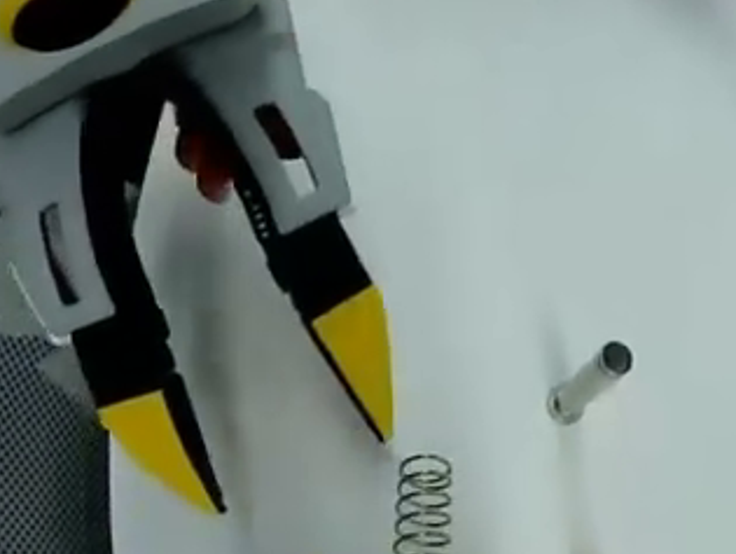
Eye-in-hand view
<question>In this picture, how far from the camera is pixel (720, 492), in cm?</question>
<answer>It's roughly 16.1 centimetres from the lens.</answer>
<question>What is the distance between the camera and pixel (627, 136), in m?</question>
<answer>Close to 0.265 metres.</answer>
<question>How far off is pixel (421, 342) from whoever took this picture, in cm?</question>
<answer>Depth: 20.8 centimetres.</answer>
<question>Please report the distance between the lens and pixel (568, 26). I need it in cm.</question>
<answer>Close to 33.0 centimetres.</answer>
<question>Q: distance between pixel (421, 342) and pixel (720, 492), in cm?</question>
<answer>Somewhere around 15.2 centimetres.</answer>
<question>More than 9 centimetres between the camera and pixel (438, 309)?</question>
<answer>yes</answer>
